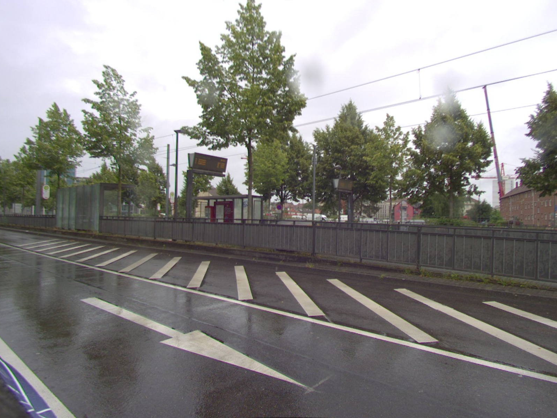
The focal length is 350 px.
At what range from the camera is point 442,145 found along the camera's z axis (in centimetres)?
2953

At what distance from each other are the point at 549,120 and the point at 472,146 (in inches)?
236

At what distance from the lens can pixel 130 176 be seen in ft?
222

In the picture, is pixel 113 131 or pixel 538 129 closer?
pixel 113 131

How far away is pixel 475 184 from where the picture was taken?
93.9ft

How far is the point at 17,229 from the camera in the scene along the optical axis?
30.3 metres

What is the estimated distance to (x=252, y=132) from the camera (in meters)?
10.8

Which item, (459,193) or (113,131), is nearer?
(113,131)

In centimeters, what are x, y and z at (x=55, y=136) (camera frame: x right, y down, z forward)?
(-1503, -474, 2401)

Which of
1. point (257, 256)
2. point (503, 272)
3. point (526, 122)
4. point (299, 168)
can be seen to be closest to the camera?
point (503, 272)

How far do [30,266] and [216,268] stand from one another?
5363 mm

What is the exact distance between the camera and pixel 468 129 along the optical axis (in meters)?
27.3

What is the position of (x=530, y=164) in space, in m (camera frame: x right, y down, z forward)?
(18.80, -3.26, 25.28)

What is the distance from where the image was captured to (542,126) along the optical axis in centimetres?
2503

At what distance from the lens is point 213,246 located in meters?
12.2

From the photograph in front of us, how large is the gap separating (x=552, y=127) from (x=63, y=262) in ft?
100

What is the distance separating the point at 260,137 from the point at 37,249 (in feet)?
38.7

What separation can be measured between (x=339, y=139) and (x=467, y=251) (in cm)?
2744

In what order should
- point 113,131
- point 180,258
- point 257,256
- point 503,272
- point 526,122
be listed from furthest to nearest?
point 526,122
point 113,131
point 180,258
point 257,256
point 503,272

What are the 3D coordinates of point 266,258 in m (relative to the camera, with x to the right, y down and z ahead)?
(-0.35, 1.44, 10.37)

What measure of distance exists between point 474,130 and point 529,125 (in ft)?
12.8

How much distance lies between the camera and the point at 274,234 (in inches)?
409

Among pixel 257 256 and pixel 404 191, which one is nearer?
pixel 257 256
